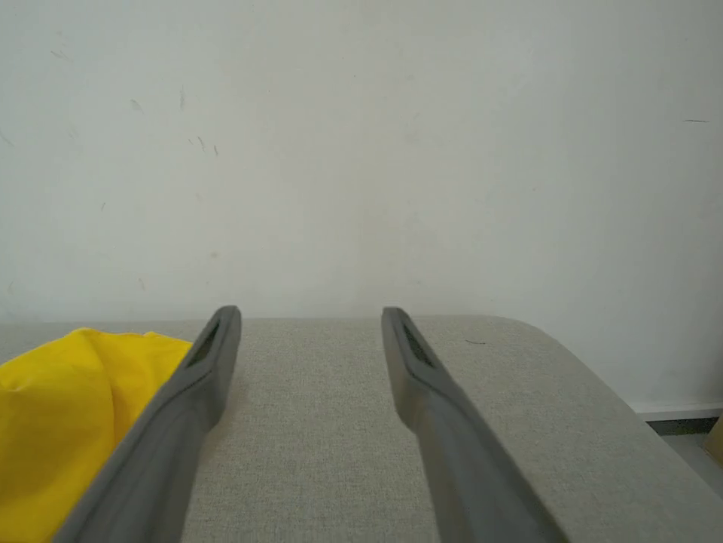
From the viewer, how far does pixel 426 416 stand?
0.261 ft

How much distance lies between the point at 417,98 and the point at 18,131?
20.97 inches

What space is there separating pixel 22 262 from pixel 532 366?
717 mm

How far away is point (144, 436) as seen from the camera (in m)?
0.064

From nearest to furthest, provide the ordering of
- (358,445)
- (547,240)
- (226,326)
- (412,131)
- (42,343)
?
(226,326), (358,445), (42,343), (412,131), (547,240)

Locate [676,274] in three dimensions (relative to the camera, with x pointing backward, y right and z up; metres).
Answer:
(-0.611, 0.473, -0.005)

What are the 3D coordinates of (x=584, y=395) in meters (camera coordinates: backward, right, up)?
(-0.358, 0.199, -0.111)

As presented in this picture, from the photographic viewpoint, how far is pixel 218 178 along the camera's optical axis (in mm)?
489

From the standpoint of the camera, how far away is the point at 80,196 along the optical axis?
0.479 m

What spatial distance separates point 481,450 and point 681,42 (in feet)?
2.060

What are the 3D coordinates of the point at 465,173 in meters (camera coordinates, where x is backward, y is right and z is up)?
(-0.519, 0.136, 0.131)

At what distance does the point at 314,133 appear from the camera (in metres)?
0.478

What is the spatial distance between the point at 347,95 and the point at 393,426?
0.383 metres

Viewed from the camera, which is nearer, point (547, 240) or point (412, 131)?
point (412, 131)

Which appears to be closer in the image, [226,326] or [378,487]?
[226,326]

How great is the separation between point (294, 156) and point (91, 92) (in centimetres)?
27.3

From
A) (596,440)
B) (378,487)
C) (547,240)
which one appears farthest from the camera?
(547,240)

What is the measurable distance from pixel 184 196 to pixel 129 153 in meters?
0.089

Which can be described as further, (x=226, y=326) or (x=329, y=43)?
(x=329, y=43)

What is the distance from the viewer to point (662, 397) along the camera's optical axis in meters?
0.707

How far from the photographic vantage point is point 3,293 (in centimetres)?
53.0

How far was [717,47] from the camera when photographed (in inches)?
18.98

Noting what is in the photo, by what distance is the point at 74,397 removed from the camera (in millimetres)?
196
